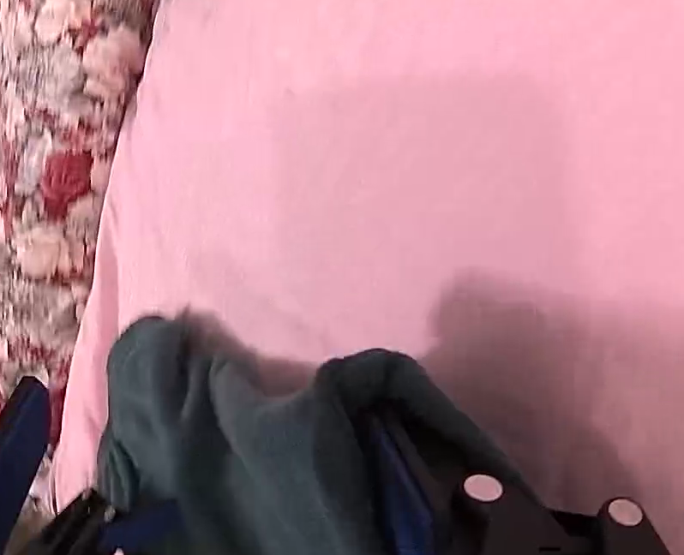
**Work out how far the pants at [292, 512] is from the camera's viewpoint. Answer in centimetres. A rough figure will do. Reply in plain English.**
Looks like 15 cm.

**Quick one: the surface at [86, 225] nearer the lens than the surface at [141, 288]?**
No.

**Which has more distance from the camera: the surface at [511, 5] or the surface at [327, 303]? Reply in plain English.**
the surface at [327, 303]

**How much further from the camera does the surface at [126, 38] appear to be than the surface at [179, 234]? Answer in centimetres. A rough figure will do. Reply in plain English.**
Around 17 cm, I think.

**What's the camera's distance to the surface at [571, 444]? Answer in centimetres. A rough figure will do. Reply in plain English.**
Depth: 11 cm.

